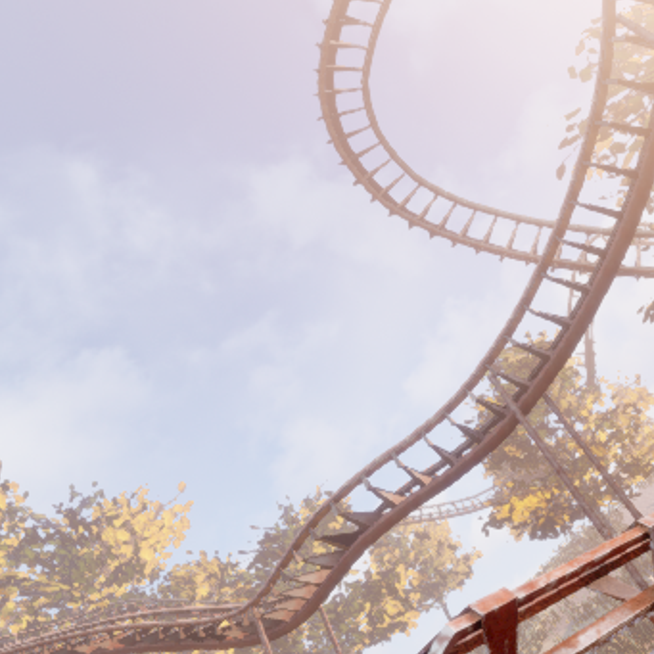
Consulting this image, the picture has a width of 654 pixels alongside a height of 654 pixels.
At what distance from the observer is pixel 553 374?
44.8ft

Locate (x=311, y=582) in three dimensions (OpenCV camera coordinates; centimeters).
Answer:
(-28, 683, 1701)

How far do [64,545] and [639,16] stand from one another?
55796mm

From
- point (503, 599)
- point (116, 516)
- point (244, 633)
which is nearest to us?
point (503, 599)

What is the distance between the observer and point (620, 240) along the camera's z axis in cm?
1249

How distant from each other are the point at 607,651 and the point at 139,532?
41.8 m

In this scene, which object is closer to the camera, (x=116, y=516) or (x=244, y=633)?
(x=244, y=633)

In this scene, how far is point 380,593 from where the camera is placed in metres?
48.1

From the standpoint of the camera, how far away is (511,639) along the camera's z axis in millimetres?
1069

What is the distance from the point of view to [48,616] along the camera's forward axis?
189ft

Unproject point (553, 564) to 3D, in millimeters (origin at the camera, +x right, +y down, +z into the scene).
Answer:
(22615, 23338, 59555)

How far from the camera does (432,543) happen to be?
61453 mm

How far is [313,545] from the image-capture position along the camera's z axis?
49426 mm

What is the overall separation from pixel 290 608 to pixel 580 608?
35.6m

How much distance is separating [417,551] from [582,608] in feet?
63.6

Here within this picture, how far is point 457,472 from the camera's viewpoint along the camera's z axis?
14.7m

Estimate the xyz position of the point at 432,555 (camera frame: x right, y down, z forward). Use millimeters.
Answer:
(10677, 22132, 60158)

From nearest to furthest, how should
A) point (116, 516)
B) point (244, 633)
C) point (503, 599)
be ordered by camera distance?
point (503, 599) < point (244, 633) < point (116, 516)

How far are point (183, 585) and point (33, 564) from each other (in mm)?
13137

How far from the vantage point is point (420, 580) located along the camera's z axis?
56.9m

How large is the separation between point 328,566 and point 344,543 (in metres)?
0.98
